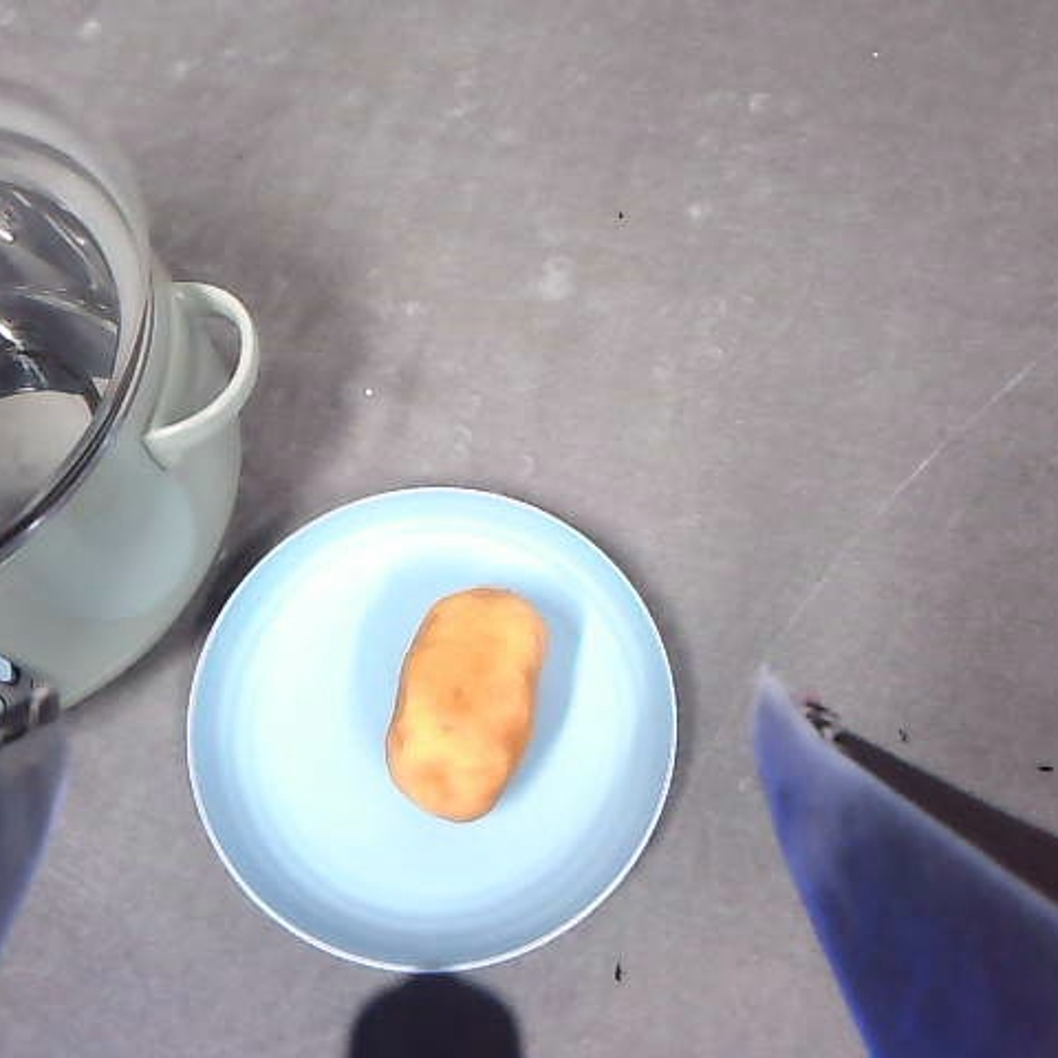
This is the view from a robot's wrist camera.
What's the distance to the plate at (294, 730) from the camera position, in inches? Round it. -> 17 in
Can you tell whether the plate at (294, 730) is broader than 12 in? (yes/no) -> no
